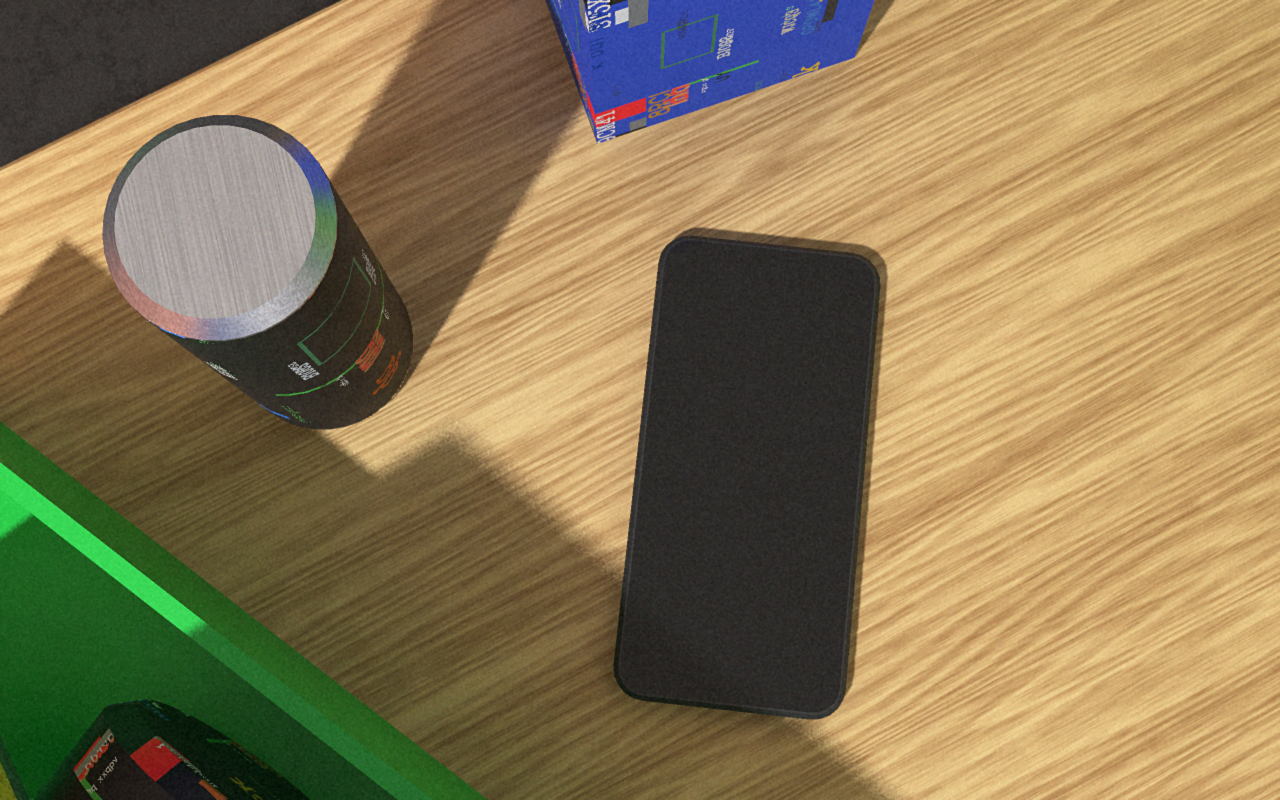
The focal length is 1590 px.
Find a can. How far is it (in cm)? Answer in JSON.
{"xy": [258, 270], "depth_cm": 35.5}
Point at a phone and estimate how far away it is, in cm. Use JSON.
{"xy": [749, 479], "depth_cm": 47.3}
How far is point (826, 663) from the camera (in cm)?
46.4
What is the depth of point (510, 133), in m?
0.501
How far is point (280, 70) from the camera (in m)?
0.505
